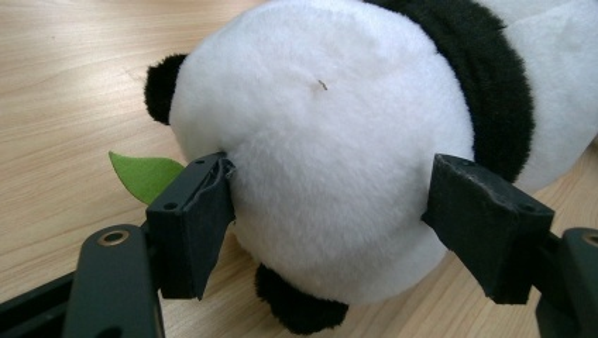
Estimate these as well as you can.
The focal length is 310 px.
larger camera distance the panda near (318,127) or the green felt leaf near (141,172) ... the green felt leaf
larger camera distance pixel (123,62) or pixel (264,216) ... pixel (123,62)
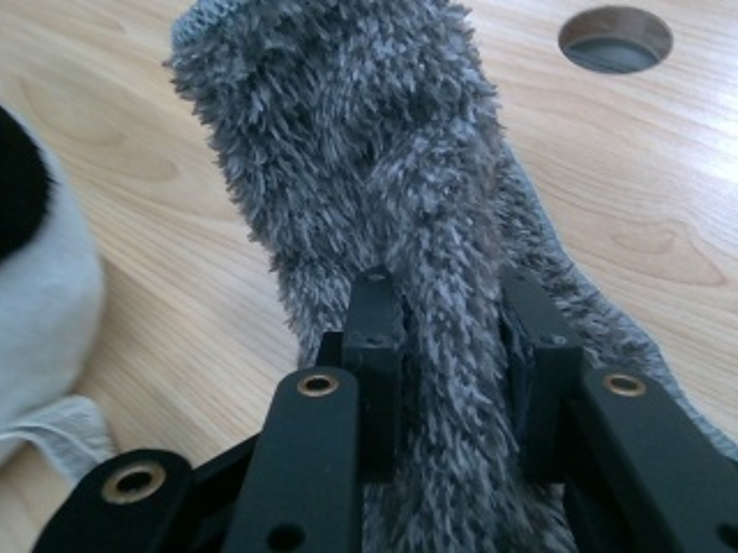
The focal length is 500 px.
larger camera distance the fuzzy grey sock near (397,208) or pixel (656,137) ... pixel (656,137)
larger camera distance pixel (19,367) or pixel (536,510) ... pixel (19,367)
